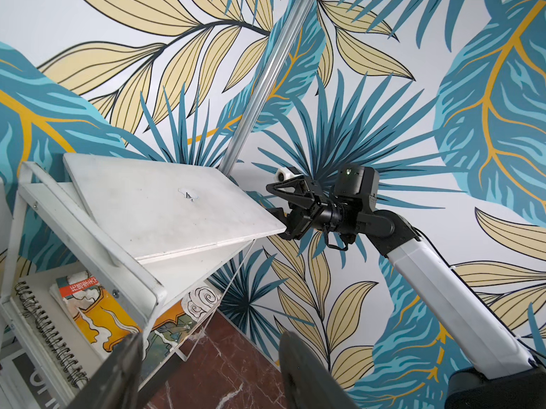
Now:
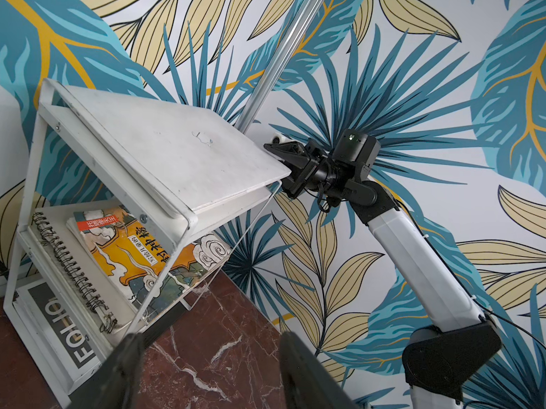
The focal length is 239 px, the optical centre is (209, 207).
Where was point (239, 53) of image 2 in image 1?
[216, 104]
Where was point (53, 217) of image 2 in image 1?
[36, 284]
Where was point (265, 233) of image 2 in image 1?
[259, 269]
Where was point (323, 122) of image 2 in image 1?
[302, 158]
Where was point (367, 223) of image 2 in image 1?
moved
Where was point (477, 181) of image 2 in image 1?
[454, 205]
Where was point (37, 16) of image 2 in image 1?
[19, 103]
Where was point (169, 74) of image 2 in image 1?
[150, 132]
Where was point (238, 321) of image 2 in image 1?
[238, 367]
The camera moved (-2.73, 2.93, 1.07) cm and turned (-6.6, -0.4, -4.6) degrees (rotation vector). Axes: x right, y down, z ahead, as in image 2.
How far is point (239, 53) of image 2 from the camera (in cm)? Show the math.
Match in image 1: (216, 104)
Lens distortion: small, but non-square pixels can throw off triangulation
Depth: about 55.2 cm
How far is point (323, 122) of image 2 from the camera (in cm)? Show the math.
Match in image 1: (302, 158)
Lens distortion: small, but non-square pixels can throw off triangulation
Depth: about 63.0 cm
